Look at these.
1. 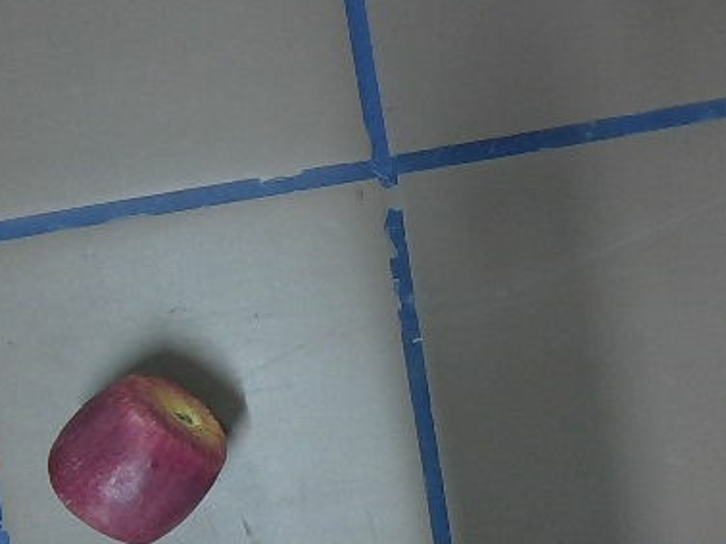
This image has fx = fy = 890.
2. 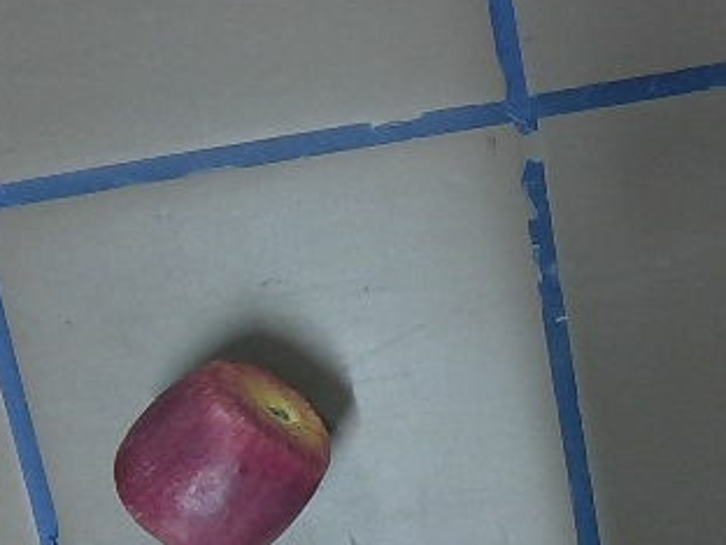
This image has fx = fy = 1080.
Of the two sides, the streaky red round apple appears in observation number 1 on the left.
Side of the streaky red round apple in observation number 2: left.
